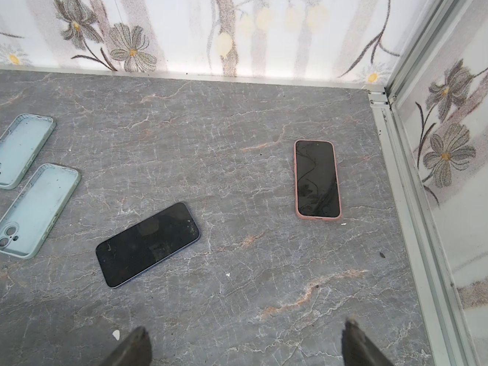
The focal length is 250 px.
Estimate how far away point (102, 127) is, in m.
0.491
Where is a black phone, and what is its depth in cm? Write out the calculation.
Pixel: (162, 234)
Edges: (135, 224), (156, 263)
Apparent size = √((156 - 135)² + (263 - 224)²) = 44 px
True size ≈ 6.8 cm
Distance from the camera = focal length · true size / apparent size = 250 · 6.8 / 44 = 38.6 cm
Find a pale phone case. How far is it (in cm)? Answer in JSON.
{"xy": [20, 232], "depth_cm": 39.0}
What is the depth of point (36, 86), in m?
0.537
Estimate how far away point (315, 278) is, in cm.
37.3
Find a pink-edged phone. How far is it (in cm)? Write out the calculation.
Pixel: (318, 202)
Edges: (295, 180), (337, 179)
Apparent size = √((337 - 295)² + (180 - 179)²) = 42 px
True size ≈ 7.3 cm
Distance from the camera = focal length · true size / apparent size = 250 · 7.3 / 42 = 43.5 cm
